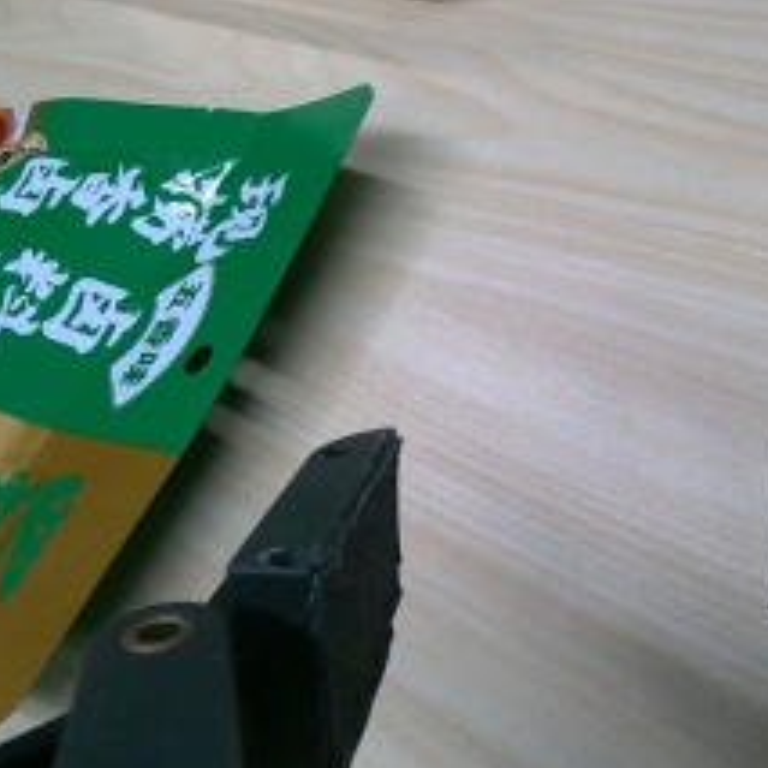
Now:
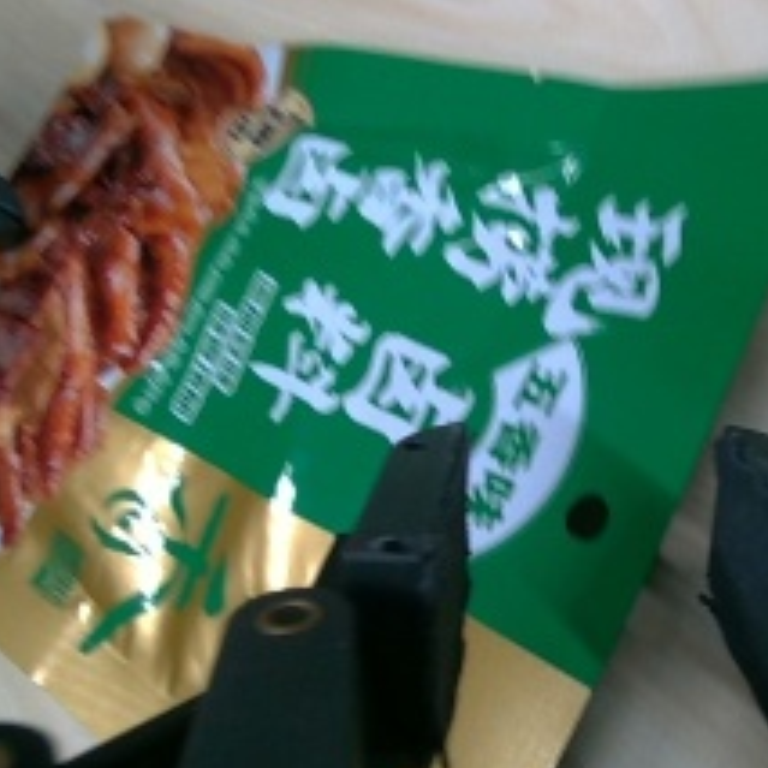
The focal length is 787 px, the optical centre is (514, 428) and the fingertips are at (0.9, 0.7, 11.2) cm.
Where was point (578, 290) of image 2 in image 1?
[219, 233]
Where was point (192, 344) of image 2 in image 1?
out of view
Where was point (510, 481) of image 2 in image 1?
[155, 354]
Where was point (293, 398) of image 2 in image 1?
[2, 329]
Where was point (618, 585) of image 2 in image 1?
[212, 395]
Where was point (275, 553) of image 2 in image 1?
out of view
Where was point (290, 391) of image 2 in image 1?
[0, 325]
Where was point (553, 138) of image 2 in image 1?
[219, 147]
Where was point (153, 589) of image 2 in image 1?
out of view
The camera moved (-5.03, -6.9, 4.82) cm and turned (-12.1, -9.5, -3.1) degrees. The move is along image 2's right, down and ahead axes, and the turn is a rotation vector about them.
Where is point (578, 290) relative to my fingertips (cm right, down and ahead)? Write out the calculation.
Same point in image 1: (219, 233)
Lens distortion: small
Corrected for the turn = (219, 233) rotated by (12.1, 9.5, 3.1) degrees = (359, 45)
Parallax in y = 45 − 290 = -245 px
Pixels from centre = 45 − 428 = -383 px
Depth = (focal length × move down − pixels from centre × move ahead) / parallax = (787 × (-6.9) − (-383) × 4.82) / (-245) = (-5430.3 − (-1846.06)) / (-245) = -3584.24 / (-245) = 14.6 cm
Right of the camera = (x − centre x) × depth / focal length = (578 − 514) × 14.6 / 787 = 1.2 cm
Down from the camera = (y − centre y) × depth / focal length = (290 − 428) × 14.6 / 787 = -2.6 cm
From the fingertips = (right, down, depth) − fingertips = (1.2, -2.6, 14.6) − (0.9, 0.7, 11.2) = (0.3, -3.3, 3.4) cm
Is that point where the fingertips would close? no
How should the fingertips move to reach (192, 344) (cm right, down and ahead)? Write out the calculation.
Same point in image 1: out of view, so can't triangulate
Estimated depth ≈ 17.7 cm
Right of the camera = (x − centre x) × depth / focal length = (192 − 514) × 17.7 / 787 = -7.2 cm
Down from the camera = (y − centre y) × depth / focal length = (344 − 428) × 17.7 / 787 = -1.9 cm
From the fingertips = (right, down, depth) − fingertips = (-7.2, -1.9, 17.7) − (0.9, 0.7, 11.2) = (-8.1, -2.6, 6.5) cm
Is that point where the fingertips would close? no
